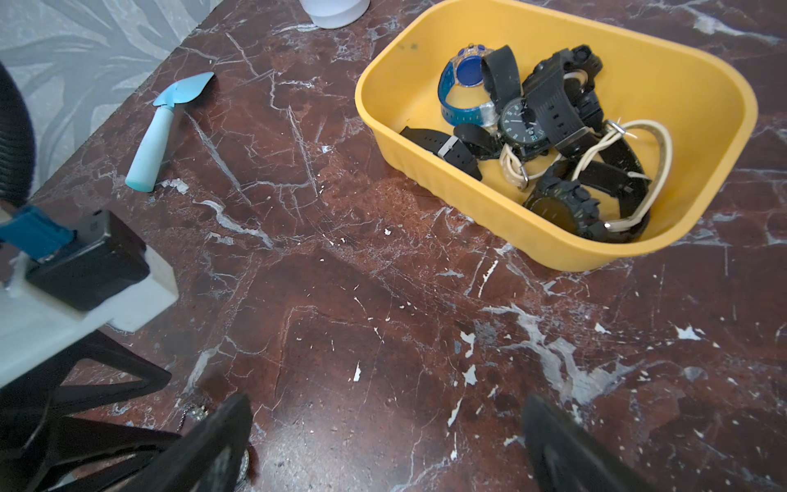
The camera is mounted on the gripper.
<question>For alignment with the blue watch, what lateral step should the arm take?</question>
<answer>77 mm to the right</answer>
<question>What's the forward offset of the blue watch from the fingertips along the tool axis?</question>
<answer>261 mm</answer>
